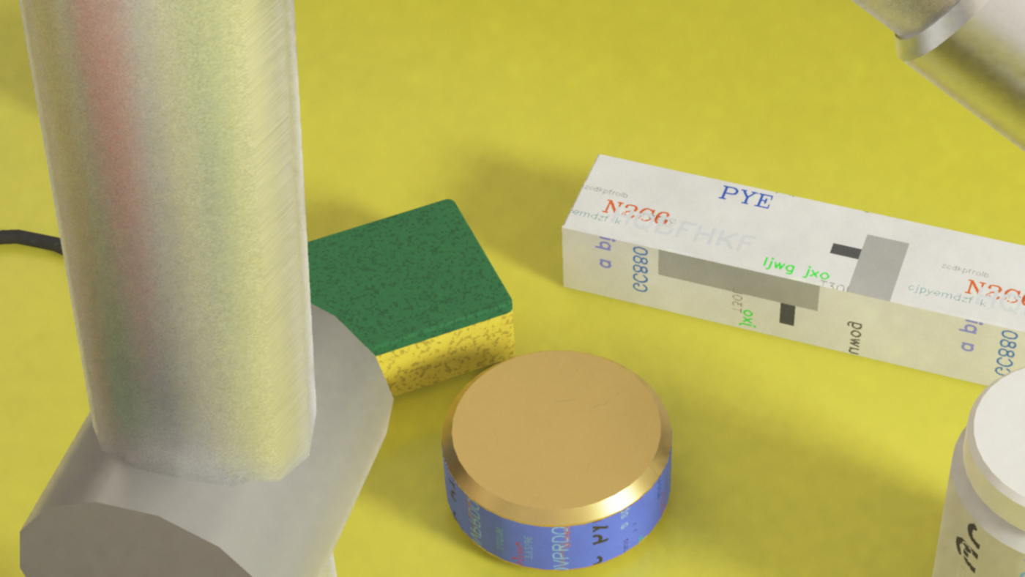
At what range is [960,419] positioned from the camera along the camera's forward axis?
83.6 cm

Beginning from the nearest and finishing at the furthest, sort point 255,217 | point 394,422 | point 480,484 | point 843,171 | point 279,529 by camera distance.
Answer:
point 255,217 < point 279,529 < point 480,484 < point 394,422 < point 843,171

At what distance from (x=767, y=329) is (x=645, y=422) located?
0.317 feet

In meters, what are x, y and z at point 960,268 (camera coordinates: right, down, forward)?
(0.175, -0.008, 0.843)

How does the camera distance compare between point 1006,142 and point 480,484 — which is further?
point 1006,142

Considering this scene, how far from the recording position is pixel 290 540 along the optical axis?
583mm

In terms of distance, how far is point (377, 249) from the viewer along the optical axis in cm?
86.7

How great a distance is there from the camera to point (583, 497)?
771 mm

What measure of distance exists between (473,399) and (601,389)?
4.8 cm

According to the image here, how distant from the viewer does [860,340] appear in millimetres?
854

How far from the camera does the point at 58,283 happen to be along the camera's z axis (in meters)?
0.91

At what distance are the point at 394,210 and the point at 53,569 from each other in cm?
36.0

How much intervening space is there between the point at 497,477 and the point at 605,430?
4.5 cm

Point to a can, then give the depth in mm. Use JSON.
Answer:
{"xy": [557, 460], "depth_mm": 784}

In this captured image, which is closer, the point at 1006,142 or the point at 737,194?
the point at 737,194

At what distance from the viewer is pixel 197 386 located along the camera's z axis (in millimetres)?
545

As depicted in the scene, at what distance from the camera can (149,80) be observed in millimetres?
470

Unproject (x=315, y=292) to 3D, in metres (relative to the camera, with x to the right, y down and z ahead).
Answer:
(-0.078, 0.002, 0.851)
